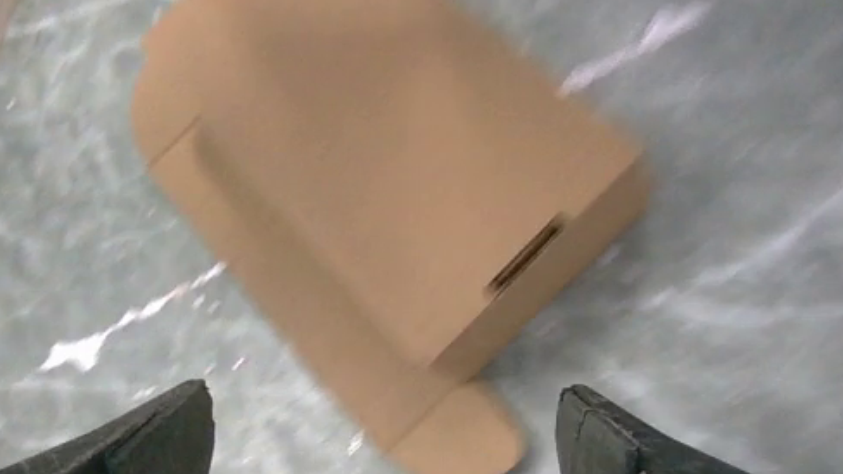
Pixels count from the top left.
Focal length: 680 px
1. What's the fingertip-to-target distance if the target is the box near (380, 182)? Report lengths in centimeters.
9.5
